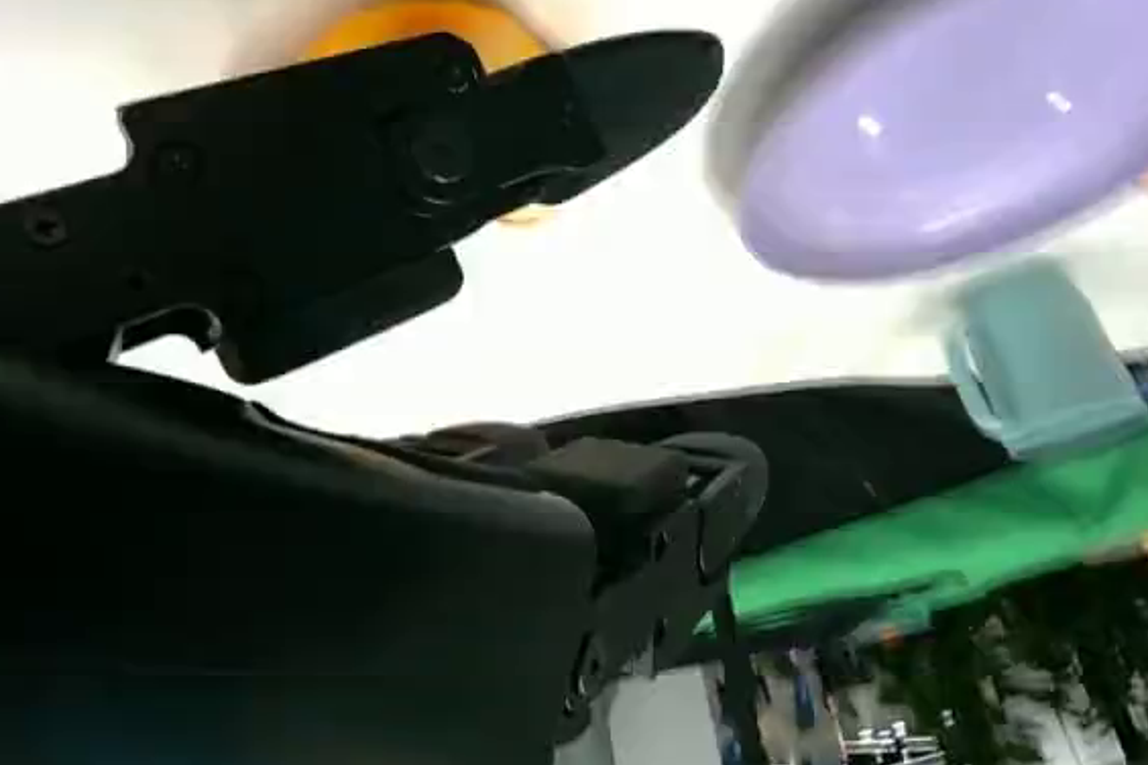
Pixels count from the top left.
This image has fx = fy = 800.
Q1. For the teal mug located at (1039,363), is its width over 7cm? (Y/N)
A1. Y.

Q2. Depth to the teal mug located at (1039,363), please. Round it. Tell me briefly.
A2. That's 45cm.

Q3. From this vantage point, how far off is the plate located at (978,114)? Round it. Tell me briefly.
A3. I'd estimate 31cm.

